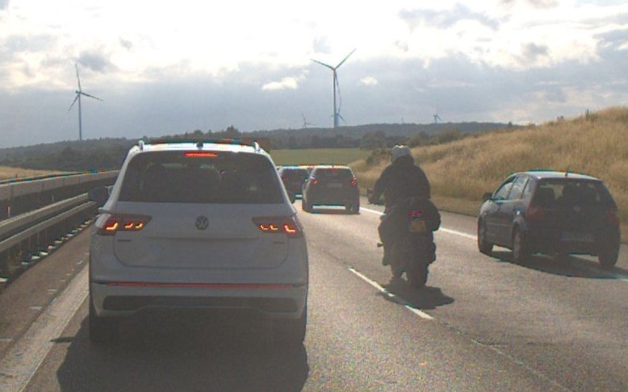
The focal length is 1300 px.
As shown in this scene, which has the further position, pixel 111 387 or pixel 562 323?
pixel 562 323

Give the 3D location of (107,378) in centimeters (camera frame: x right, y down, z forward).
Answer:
(-153, 130, 964)

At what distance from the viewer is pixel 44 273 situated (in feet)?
58.7

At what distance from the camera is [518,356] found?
10.6 metres

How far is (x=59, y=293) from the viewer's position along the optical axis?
15.0 meters

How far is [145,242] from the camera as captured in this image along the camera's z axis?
32.9 ft

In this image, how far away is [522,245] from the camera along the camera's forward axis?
839 inches

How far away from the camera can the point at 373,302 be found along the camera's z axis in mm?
14615

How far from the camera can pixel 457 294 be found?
15.6 m

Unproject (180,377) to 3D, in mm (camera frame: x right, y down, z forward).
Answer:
(-974, 1263, 9504)

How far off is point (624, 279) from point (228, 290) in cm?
995

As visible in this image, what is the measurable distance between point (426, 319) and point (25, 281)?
628 centimetres

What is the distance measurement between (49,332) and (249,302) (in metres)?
2.39

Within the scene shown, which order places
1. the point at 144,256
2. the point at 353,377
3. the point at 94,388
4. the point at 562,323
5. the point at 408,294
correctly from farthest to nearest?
the point at 408,294 → the point at 562,323 → the point at 144,256 → the point at 353,377 → the point at 94,388

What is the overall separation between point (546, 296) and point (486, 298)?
1023mm

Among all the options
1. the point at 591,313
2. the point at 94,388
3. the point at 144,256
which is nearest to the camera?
the point at 94,388

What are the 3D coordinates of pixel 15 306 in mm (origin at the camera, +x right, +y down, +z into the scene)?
(-3140, 1120, 13574)

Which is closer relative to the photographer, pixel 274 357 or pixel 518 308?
pixel 274 357

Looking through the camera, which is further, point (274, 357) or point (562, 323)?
point (562, 323)

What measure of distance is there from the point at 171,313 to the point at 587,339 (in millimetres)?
4169

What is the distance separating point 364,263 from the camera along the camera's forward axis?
20.0 metres

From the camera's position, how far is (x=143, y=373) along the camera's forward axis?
954 cm

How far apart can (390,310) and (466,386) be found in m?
4.60
